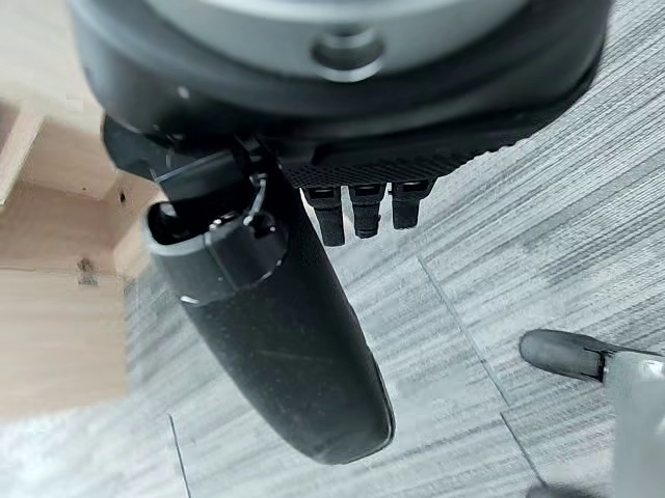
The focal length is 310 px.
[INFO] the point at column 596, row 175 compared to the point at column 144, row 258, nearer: the point at column 596, row 175
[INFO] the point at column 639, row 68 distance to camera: 47.5 cm
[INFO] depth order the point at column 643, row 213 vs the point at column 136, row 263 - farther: the point at column 136, row 263
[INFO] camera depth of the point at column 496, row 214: 55.7 cm
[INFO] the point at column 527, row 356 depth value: 51.3 cm
